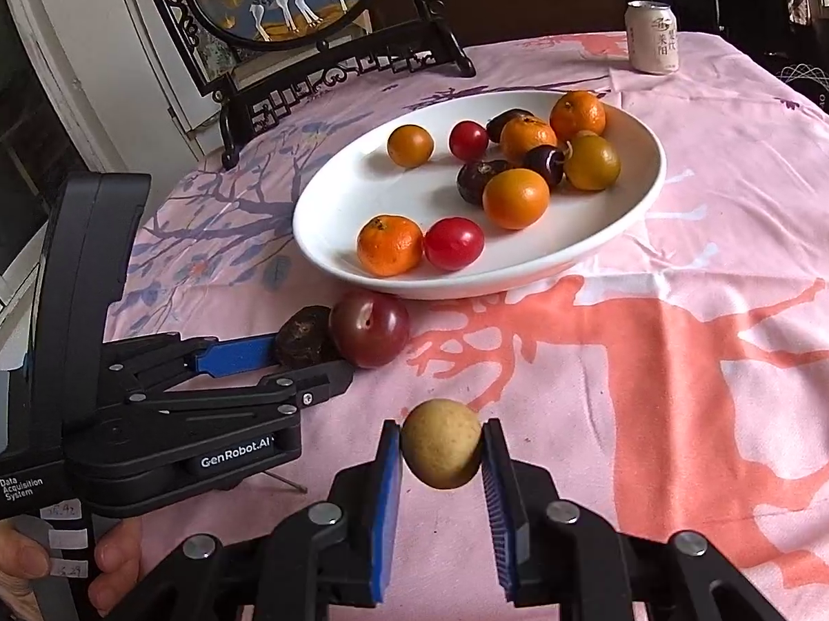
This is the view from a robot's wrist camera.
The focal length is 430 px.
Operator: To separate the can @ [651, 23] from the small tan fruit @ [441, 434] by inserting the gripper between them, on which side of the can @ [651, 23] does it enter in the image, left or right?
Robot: left
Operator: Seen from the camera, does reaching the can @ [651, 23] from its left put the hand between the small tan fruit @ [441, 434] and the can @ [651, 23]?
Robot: yes
